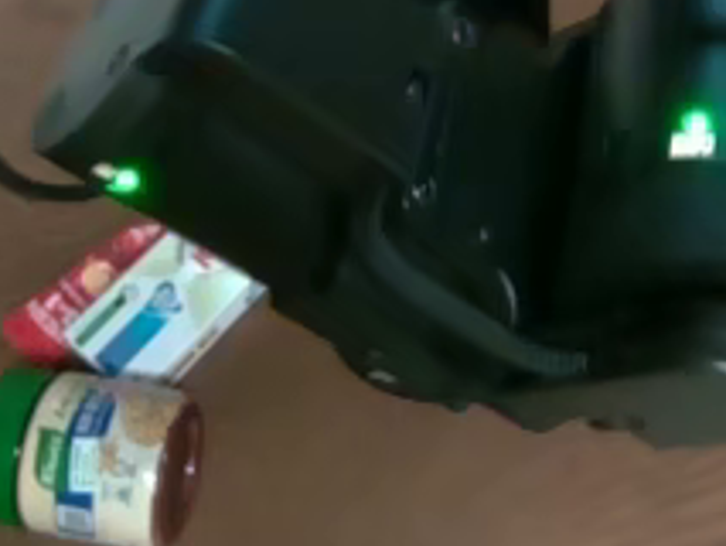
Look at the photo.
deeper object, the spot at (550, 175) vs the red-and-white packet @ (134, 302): the red-and-white packet @ (134, 302)
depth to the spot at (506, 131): 225mm
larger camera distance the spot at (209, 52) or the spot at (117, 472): the spot at (117, 472)
